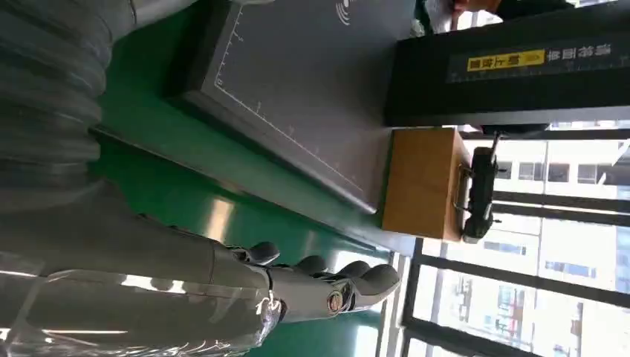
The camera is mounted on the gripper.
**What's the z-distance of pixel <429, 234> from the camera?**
0.598 m

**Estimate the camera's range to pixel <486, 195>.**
0.623 m

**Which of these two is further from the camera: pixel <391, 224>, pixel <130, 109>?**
pixel <391, 224>

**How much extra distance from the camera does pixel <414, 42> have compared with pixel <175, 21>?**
0.317 m

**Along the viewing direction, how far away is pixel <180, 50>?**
0.264 m

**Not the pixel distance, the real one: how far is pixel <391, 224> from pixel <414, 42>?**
0.341 m

